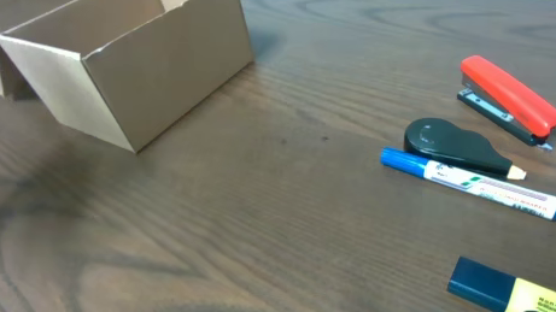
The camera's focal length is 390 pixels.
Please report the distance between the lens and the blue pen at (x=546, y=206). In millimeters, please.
262 mm
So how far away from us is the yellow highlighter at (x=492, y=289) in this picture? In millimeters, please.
221 mm
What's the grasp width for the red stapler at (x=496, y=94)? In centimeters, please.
3.6 cm
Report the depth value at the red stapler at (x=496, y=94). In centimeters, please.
32.6 cm
